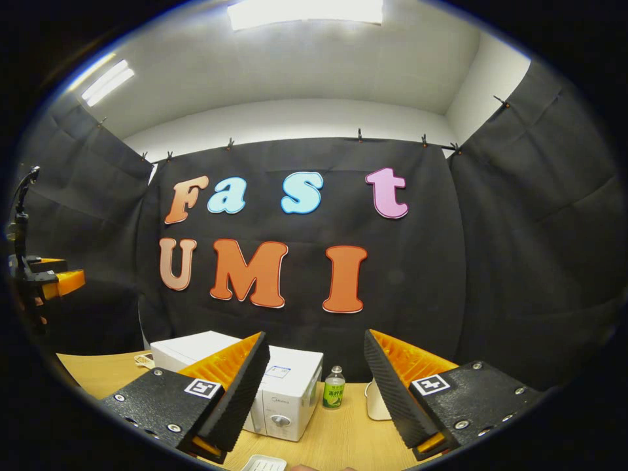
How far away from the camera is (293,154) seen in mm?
1016

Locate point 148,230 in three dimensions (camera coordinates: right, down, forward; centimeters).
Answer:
(-101.2, -4.2, 97.3)

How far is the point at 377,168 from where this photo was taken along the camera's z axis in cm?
92.0

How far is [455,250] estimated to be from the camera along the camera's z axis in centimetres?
73.8

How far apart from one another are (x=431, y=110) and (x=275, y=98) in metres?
1.83

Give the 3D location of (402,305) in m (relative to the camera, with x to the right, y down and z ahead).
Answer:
(0.352, 0.314, 0.730)

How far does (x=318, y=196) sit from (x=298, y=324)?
2.028 feet

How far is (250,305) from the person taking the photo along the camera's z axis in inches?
31.63

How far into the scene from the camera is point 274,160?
39.96 inches

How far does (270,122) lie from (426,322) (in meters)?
2.21

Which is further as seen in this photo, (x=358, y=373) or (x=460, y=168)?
(x=460, y=168)

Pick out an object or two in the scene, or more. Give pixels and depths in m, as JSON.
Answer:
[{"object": "green bottle", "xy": [335, 387], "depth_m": 0.461}, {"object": "microwave", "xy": [289, 389], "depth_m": 0.309}]

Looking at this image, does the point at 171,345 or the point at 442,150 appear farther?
the point at 442,150

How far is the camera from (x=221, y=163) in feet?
3.47

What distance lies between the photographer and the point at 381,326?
71.8 centimetres

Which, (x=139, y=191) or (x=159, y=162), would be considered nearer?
(x=139, y=191)

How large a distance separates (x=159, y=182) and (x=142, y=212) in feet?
0.88

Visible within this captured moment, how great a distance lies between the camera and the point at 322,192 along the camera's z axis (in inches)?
35.87
